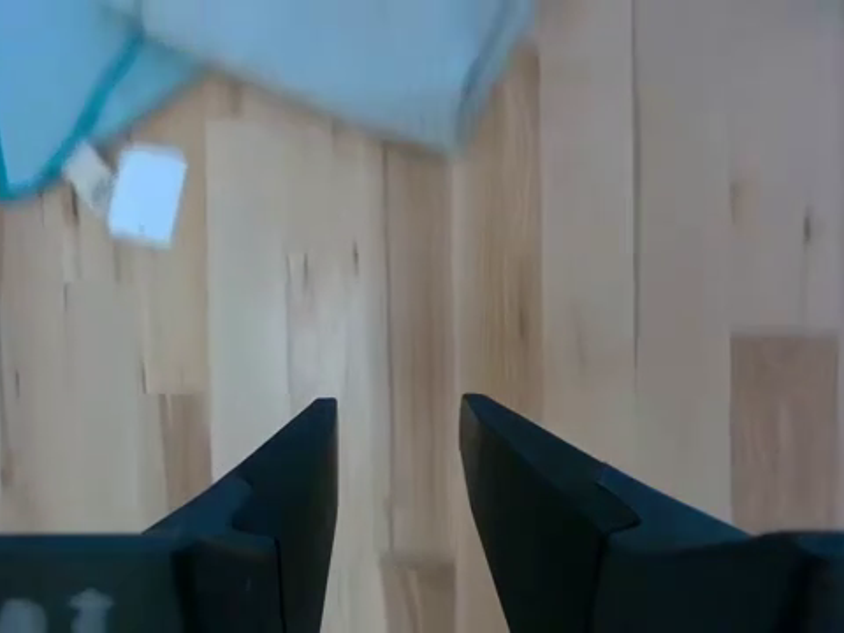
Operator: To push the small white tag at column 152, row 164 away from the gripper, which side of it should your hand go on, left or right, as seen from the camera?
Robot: Right
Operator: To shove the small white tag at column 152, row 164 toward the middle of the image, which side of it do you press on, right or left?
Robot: Left
